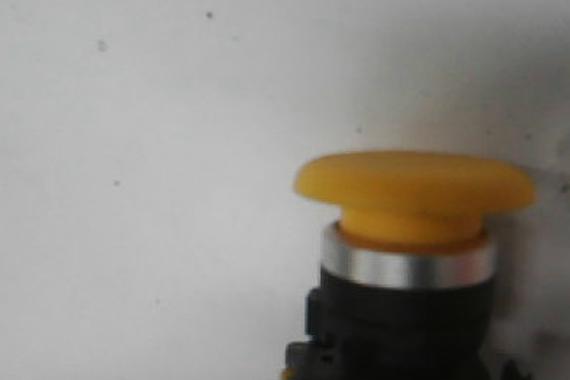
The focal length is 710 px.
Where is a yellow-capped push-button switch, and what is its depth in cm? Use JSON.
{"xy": [406, 200], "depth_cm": 10.1}
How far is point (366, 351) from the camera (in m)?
0.108
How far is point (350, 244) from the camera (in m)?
0.106
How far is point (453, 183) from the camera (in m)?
0.103
